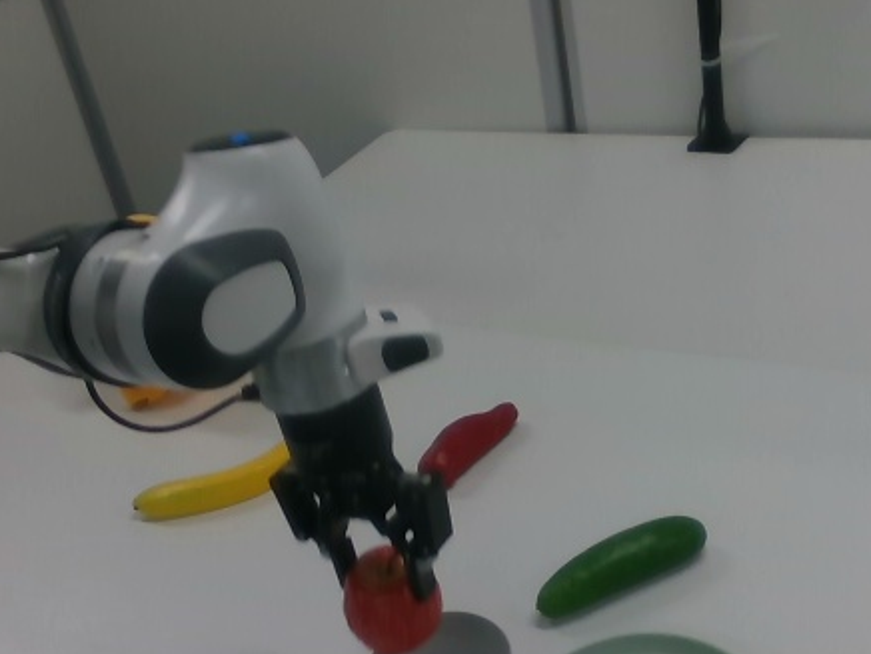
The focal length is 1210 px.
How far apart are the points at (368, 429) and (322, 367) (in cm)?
6.3
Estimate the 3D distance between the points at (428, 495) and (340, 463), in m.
0.065
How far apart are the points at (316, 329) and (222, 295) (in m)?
0.095
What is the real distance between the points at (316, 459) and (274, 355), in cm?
8.5
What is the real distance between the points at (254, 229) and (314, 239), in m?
0.046
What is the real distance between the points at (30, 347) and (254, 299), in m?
0.153
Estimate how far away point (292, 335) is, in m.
0.777
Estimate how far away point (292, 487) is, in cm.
90.4
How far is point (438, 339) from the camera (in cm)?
82.0
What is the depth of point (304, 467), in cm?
83.8
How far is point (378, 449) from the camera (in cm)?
83.9
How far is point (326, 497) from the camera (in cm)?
87.0
